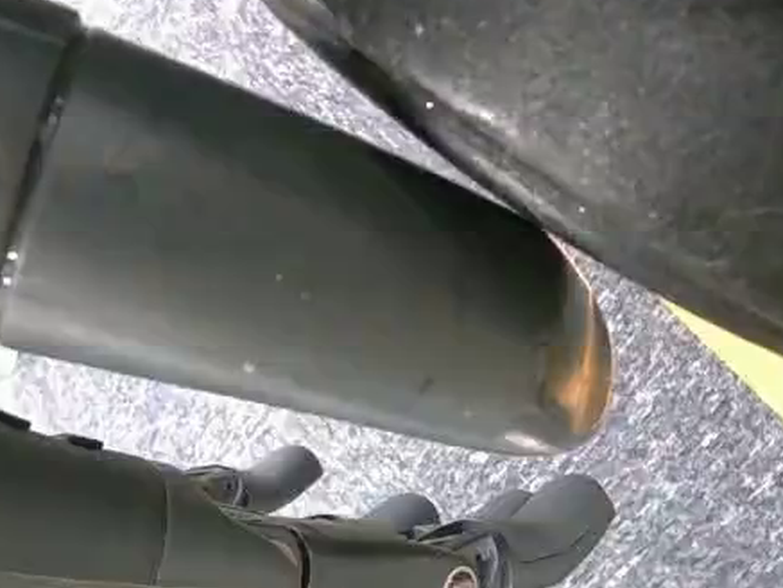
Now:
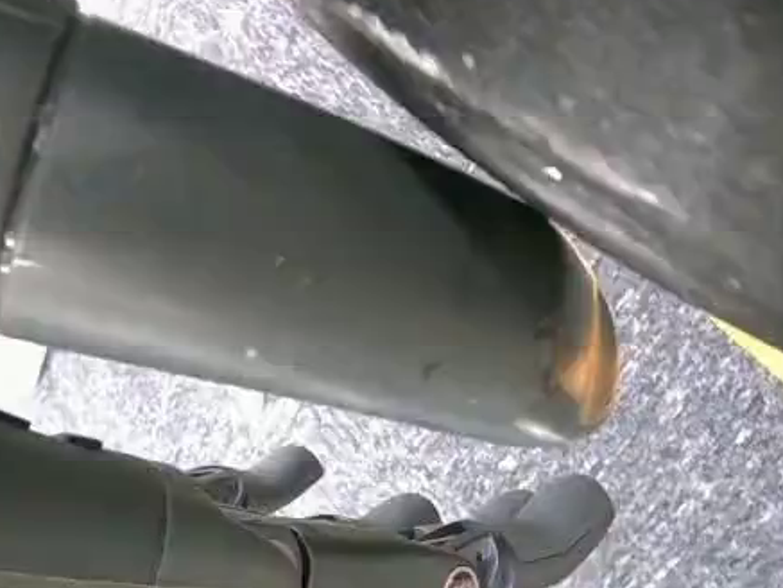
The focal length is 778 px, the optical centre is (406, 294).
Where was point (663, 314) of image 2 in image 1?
[638, 316]
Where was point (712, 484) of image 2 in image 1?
[676, 485]
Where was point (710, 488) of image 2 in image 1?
[674, 489]
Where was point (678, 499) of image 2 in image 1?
[642, 498]
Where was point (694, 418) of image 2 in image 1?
[662, 419]
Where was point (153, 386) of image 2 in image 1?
hidden
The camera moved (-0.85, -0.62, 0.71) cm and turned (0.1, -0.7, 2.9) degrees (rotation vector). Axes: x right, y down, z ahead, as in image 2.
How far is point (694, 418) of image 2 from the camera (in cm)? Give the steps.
In image 1: (662, 419)
Lens distortion: small
Without the rotation = (662, 419) rotated by (-0.1, 0.7, -2.9) degrees = (679, 408)
Parallax in x = 679 - 694 = -15 px
Pixels from centre = 679 - 406 = 273 px
Depth = (focal length × move right - pixels from centre × move ahead) / parallax = (778 × (-0.85) - 273 × 0.71) / (-15) = (-661.3 - 193.83) / (-15) = -855.13 / (-15) = 57.0 cm
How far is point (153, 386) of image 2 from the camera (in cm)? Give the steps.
In image 1: hidden, so can't triangulate
Depth ≈ 83.4 cm
